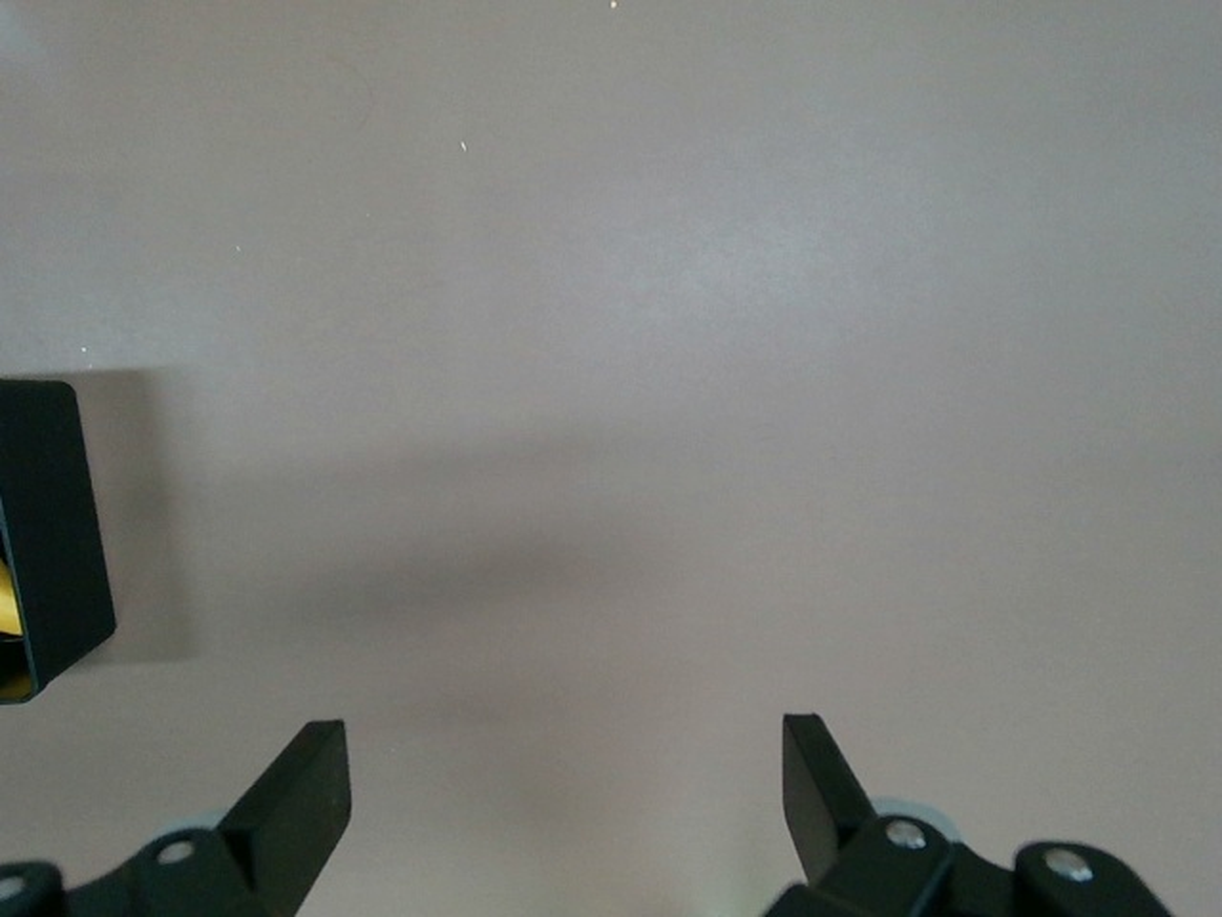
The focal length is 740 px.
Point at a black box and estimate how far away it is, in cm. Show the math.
Location: (62, 606)
Edges: (57, 383), (57, 675)
Apparent size = 675 − 383 = 292 px
Real size ≈ 22.6 cm
Distance = focal length × real size ÷ apparent size = 740 × 22.6 ÷ 292 = 57.3 cm
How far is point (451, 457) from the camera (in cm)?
60.6
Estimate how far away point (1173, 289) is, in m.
0.572
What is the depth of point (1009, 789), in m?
0.645
